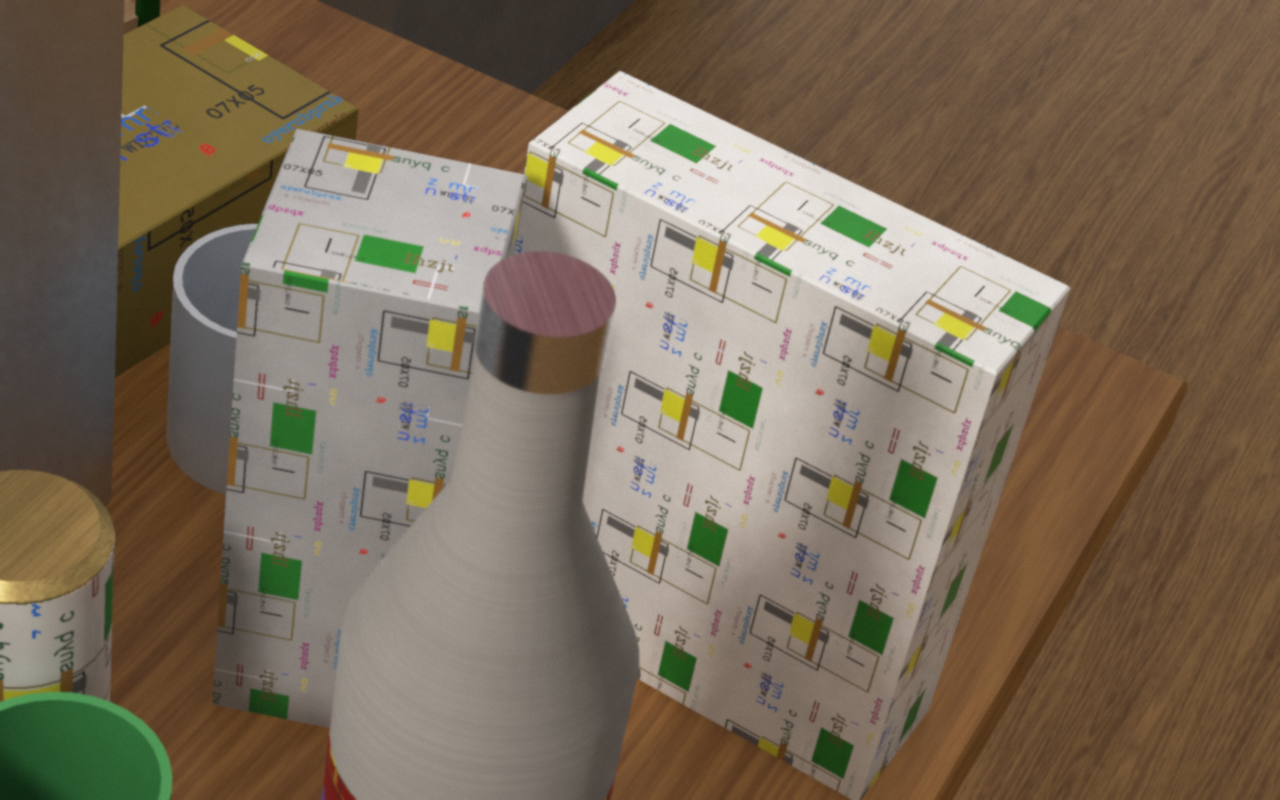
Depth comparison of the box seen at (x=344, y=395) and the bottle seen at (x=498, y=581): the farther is the box.
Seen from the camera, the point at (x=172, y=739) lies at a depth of 0.855 meters.
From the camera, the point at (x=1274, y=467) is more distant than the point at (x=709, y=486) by 1.634 meters.
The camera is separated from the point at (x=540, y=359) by 0.572 meters.
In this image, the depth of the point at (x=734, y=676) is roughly 0.879 meters.
